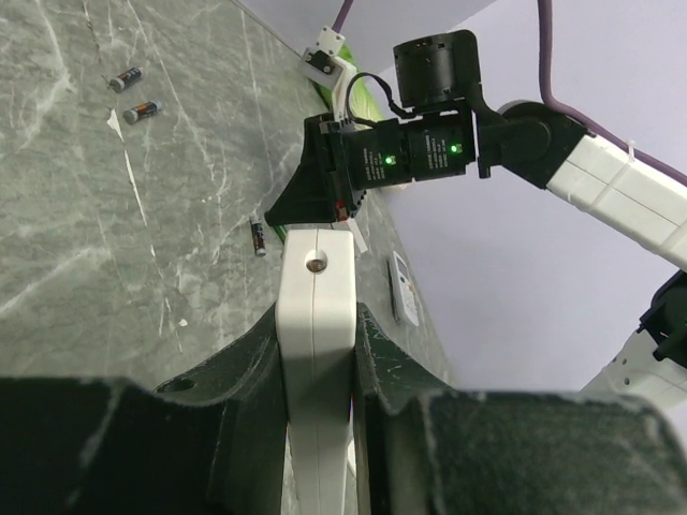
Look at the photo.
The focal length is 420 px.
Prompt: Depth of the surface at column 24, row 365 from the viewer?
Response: Close to 20.6 cm.

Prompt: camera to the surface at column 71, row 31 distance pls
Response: Roughly 31.7 cm.

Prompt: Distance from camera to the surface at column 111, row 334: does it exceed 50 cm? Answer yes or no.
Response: no

